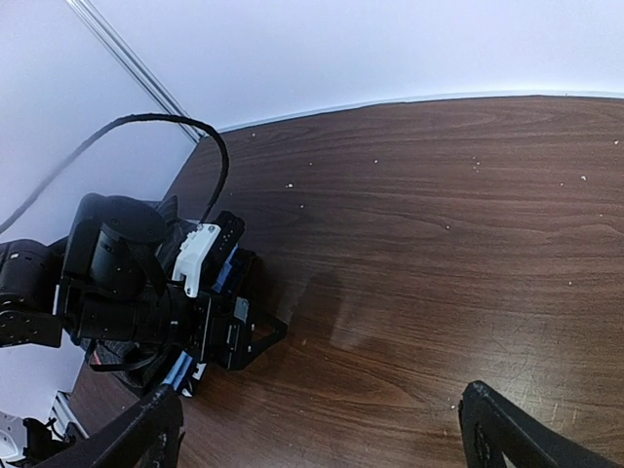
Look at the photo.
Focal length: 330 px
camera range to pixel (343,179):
47 centimeters
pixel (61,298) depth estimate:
19 centimeters
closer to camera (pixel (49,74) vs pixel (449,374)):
pixel (449,374)
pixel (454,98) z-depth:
46 centimeters
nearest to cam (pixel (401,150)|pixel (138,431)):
pixel (138,431)
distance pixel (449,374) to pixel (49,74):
85 centimeters
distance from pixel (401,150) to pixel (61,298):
43 centimeters
